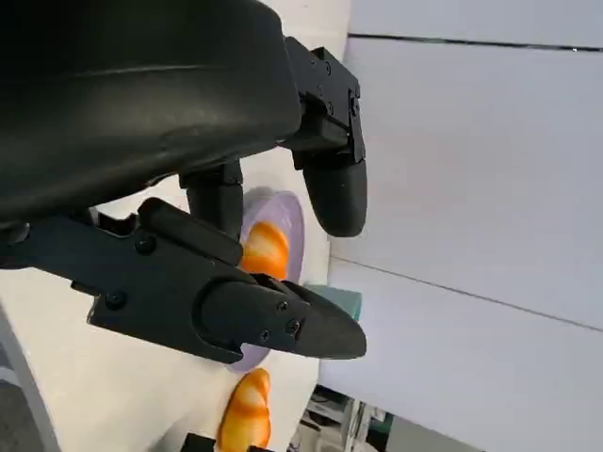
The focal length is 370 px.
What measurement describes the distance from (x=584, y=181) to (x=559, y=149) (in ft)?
0.186

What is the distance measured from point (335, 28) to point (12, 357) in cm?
53.5

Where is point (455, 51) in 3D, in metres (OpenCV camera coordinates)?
(0.214, -0.255, 0.529)

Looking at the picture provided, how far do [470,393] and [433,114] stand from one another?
21.60 inches

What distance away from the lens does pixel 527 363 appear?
2.135 ft

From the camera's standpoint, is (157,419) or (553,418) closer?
(157,419)

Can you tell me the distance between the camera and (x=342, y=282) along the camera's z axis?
78.7 cm

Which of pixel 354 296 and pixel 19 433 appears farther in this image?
pixel 19 433

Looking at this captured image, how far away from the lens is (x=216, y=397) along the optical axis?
1.347 ft

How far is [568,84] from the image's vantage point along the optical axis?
1.575 feet

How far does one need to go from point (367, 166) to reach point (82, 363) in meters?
0.534

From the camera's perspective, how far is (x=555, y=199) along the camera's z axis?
534mm

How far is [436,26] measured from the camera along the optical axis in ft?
1.747

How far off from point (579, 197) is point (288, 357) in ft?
1.701

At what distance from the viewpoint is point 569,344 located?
60.2 centimetres

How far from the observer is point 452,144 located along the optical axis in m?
0.576

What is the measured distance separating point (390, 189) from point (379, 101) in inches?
5.97

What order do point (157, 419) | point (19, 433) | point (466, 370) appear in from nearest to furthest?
point (157, 419)
point (466, 370)
point (19, 433)

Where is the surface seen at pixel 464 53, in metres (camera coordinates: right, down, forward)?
(0.226, -0.250, 0.524)

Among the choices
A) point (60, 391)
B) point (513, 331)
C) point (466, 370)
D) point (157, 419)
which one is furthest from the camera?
point (466, 370)

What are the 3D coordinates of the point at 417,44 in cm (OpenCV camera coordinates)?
(16.6, -27.4, 55.0)

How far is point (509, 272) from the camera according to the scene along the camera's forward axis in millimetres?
607

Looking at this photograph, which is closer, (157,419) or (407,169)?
(157,419)
